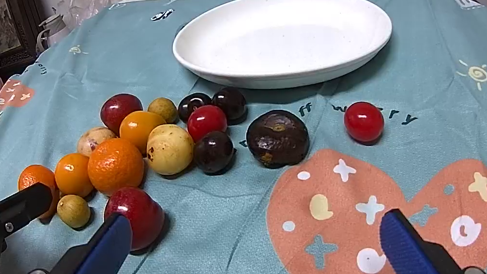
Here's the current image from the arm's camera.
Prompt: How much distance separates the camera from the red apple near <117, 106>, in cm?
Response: Estimated at 24.9 centimeters.

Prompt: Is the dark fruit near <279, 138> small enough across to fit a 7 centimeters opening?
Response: Yep.

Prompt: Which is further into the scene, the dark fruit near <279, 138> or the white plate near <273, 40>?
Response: The white plate lies farther out.

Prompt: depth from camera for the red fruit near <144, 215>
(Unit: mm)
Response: 161 millimeters.

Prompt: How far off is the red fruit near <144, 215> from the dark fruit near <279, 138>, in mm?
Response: Somewhere around 101 millimeters.

